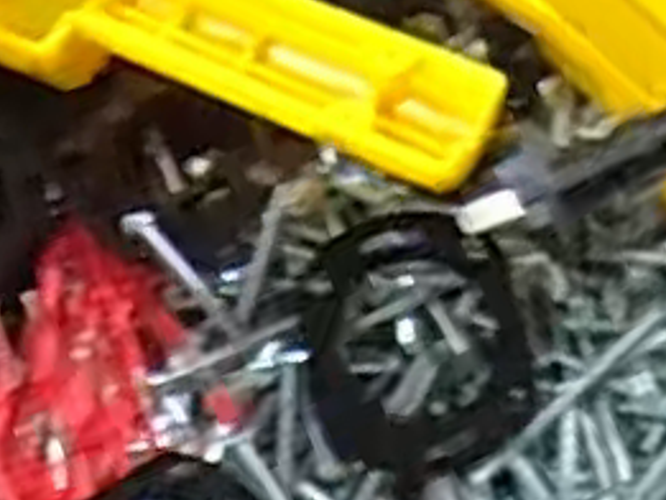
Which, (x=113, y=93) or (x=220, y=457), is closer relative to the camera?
(x=220, y=457)

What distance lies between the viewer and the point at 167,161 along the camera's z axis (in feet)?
1.253

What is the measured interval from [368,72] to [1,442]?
0.383ft

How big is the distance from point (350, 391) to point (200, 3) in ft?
0.328

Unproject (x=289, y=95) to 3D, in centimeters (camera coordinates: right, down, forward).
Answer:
(-1.0, -3.5, 35.2)

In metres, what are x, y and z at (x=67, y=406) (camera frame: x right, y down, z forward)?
(-0.058, 0.034, 0.335)

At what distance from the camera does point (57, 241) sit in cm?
35.3

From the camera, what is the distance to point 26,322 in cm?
34.7

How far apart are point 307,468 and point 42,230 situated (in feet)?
0.266

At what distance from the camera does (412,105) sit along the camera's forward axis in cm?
35.2

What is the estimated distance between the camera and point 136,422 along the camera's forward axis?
334 millimetres

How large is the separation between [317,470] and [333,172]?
0.233 ft

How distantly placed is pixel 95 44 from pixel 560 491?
0.481 ft

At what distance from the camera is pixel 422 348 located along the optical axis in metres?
0.359

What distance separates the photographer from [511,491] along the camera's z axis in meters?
0.355

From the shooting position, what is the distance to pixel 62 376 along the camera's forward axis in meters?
0.338

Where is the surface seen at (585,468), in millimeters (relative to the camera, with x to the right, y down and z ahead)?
(56, 48, 351)

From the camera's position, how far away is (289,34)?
1.187ft

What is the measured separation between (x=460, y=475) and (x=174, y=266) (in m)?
0.080
